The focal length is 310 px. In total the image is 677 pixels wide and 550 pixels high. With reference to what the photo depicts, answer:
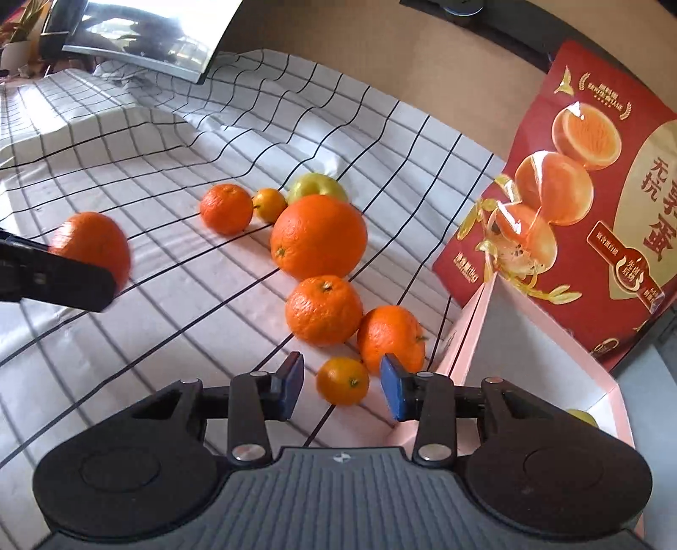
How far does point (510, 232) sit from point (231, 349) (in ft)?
0.901

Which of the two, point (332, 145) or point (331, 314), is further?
point (332, 145)

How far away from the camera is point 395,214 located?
0.362 meters

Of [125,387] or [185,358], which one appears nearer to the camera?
[125,387]

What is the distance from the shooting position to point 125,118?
27.9 centimetres

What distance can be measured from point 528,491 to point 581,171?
30.4 cm

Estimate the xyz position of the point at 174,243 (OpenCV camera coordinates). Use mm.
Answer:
(-128, -33, 217)

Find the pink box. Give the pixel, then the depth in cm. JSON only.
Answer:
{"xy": [478, 321], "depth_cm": 18.6}

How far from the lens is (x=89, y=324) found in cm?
13.5

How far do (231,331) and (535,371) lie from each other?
11.03 inches

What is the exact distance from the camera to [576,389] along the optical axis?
0.247 m

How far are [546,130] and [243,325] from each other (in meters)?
0.327

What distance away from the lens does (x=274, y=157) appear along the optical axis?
1.154 feet

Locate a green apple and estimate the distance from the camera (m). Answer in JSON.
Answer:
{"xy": [317, 186], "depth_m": 0.276}

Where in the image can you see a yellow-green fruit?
[582,416]

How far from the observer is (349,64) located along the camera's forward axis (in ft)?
1.201

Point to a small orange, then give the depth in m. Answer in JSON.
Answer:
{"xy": [342, 380], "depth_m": 0.162}

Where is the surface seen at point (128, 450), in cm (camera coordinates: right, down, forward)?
(-4.4, 3.4, 4.8)

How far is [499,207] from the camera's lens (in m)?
0.296

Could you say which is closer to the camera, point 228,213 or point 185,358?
point 185,358

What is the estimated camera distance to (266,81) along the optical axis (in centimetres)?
37.5

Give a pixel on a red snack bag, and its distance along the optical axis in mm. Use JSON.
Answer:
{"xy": [593, 190], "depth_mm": 217}

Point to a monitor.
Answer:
[148,38]
